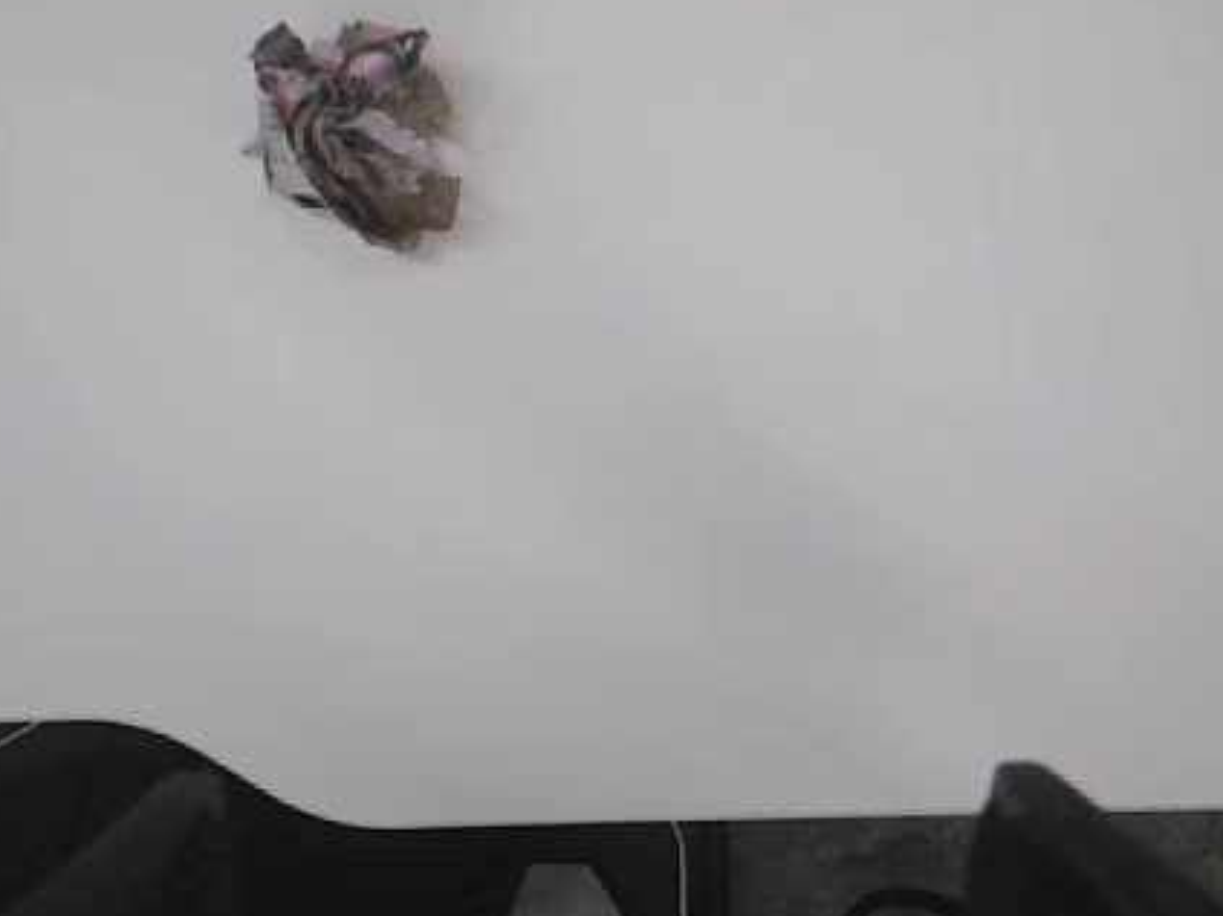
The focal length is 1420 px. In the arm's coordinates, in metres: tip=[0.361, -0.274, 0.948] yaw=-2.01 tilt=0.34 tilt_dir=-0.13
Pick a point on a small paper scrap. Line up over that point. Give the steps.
Small paper scrap: at (354, 111)
Where the gripper would land: (666, 550)
Offset right in the image ≈ -0.058 m
Offset up in the image ≈ 0.084 m
Image right, in the arm's axes = (cos(yaw), sin(yaw)) = (cos(-2.01), sin(-2.01)) = (-0.425, -0.905)
Image up, in the arm's axes = (-sin(yaw), cos(yaw)) = (0.905, -0.425)
Move = offset right × image right + offset up × image up = -0.058 × (-0.425, -0.905) + 0.084 × (0.905, -0.425) = (0.101, 0.017) m
Goal = tip + move = (0.361, -0.274) + (0.101, 0.017) = (0.462, -0.257) m
Distance to move = √(0.101² + 0.017²) = 0.102 m
Lined up before moving (within 0.02 m)? 0.102 ≥ 0.02, so no
